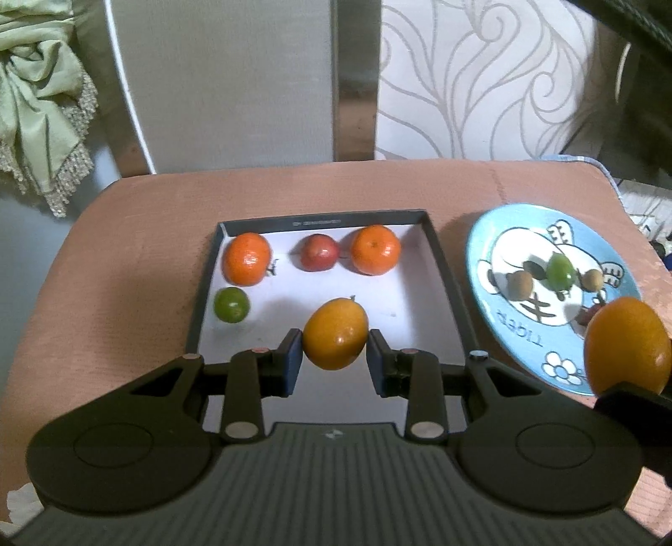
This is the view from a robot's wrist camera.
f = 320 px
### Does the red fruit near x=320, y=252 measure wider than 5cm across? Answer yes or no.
No

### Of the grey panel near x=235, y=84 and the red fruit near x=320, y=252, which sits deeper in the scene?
The grey panel

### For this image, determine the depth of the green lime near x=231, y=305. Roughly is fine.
22cm

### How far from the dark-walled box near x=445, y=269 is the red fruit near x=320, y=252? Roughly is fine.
10cm

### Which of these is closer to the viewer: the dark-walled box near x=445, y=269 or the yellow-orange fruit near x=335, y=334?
The yellow-orange fruit

